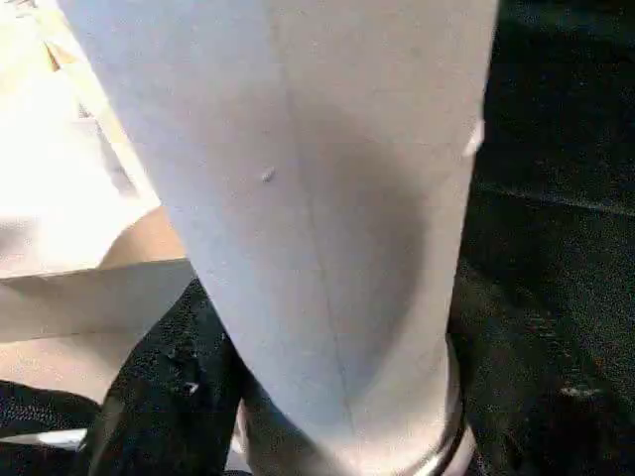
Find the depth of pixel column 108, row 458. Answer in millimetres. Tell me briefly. Around 57 millimetres.
